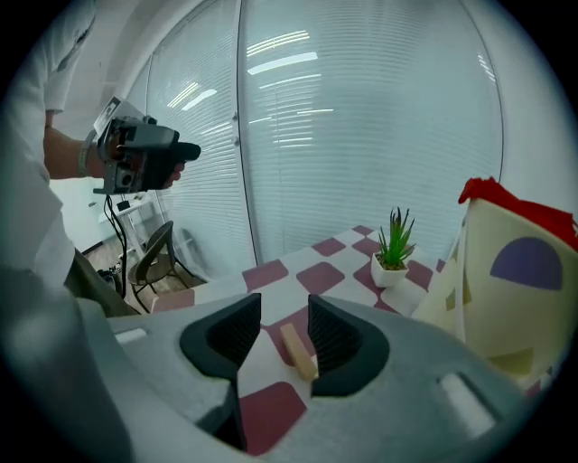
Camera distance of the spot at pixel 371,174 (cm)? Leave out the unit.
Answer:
40.0
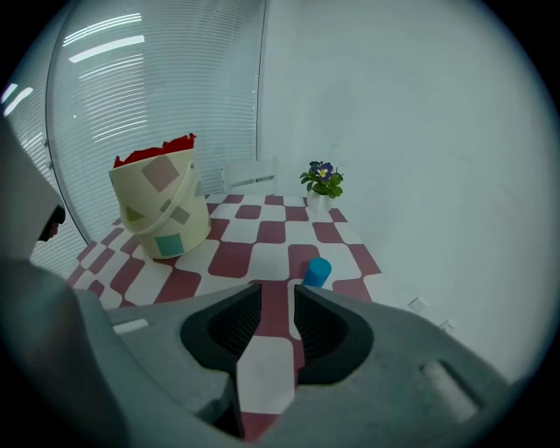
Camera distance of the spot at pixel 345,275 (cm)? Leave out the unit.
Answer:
21.8
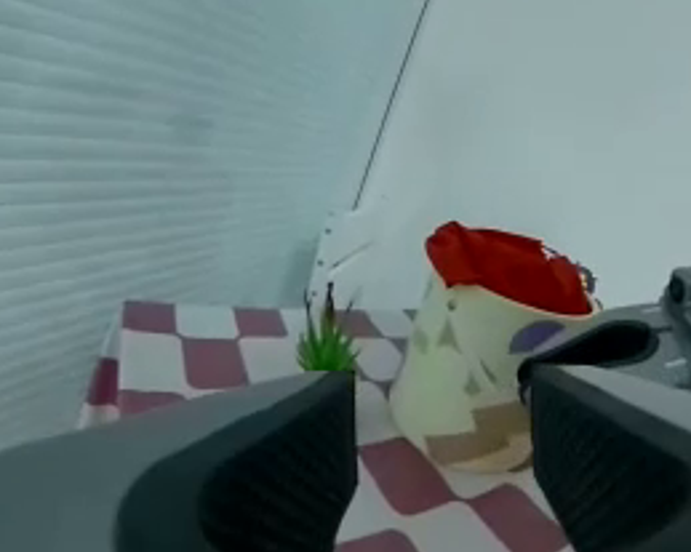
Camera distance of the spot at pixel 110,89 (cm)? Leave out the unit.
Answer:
37.7
